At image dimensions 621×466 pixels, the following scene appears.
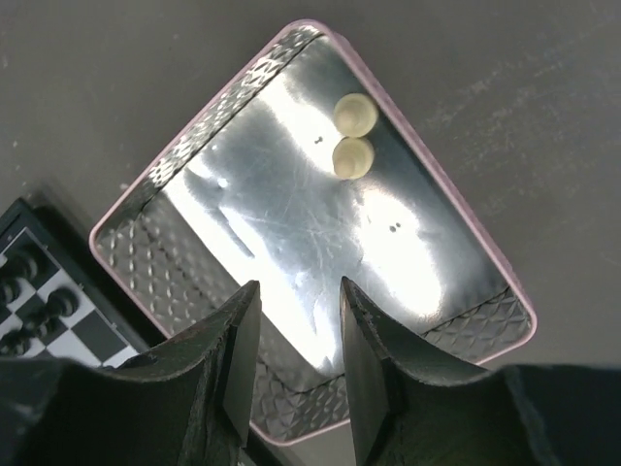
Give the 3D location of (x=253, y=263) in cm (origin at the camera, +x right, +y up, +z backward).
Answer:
(-3.6, -1.7, -24.3)

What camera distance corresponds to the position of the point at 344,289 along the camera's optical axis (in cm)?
13.3

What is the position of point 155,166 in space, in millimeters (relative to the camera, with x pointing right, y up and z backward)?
(-77, 35, -189)

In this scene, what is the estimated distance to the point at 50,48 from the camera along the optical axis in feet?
0.746

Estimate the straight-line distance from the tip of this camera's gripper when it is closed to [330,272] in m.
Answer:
0.085

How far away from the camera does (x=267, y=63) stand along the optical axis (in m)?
0.172

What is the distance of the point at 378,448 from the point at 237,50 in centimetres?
19.8

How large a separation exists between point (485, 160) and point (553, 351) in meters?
0.123

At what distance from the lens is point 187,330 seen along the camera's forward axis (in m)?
0.095

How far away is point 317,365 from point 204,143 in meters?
0.163

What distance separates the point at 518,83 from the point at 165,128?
193mm

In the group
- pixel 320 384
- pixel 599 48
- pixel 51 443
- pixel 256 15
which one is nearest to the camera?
pixel 51 443

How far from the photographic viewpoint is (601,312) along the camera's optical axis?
20.7 centimetres

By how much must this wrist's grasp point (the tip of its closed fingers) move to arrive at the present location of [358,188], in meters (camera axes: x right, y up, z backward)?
(0.030, 0.046, -0.061)

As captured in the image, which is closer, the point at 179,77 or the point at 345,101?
the point at 345,101

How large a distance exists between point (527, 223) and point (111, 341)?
0.282 meters

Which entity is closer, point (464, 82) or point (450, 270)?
point (464, 82)

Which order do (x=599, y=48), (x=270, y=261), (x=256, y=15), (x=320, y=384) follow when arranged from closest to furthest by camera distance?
1. (x=599, y=48)
2. (x=256, y=15)
3. (x=270, y=261)
4. (x=320, y=384)

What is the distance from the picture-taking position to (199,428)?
0.198 feet

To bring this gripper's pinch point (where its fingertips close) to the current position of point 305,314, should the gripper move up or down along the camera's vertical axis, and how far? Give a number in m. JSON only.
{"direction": "down", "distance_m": 0.031}

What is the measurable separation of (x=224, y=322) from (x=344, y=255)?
0.444 ft

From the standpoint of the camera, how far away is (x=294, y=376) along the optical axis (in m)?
0.270

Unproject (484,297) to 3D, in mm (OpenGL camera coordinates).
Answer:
(99, -35, -215)

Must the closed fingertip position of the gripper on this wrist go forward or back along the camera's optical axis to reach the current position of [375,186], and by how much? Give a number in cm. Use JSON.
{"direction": "forward", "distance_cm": 5.9}

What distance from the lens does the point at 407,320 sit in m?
0.232

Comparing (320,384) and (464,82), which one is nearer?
(464,82)

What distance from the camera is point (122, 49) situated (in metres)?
0.217
